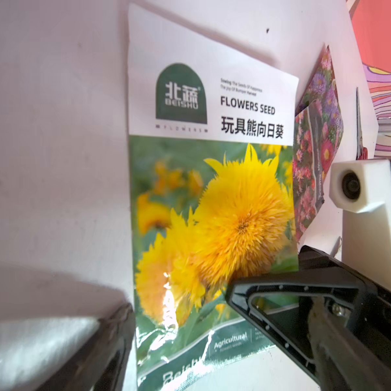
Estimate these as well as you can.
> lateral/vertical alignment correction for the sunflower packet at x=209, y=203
left by 0.5 cm, up by 2.8 cm
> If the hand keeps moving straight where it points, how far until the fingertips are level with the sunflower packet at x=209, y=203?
4.3 cm
